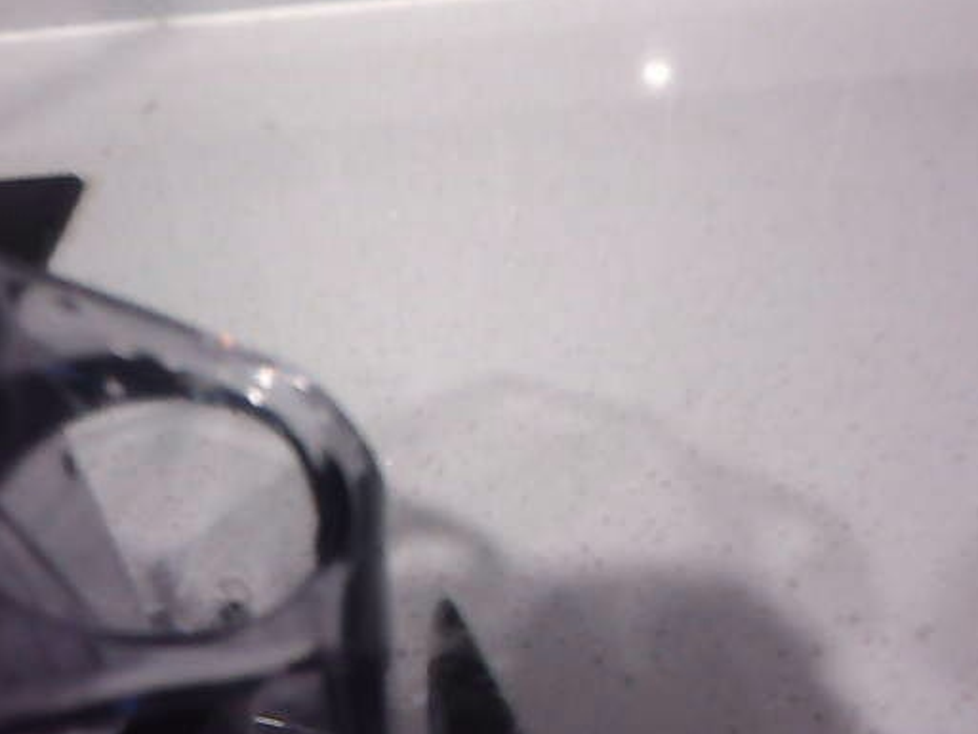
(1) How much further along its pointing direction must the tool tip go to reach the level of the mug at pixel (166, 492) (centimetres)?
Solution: 6.3 centimetres
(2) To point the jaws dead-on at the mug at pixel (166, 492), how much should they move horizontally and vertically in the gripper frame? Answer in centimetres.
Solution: left: 4.4 centimetres, down: 4.6 centimetres
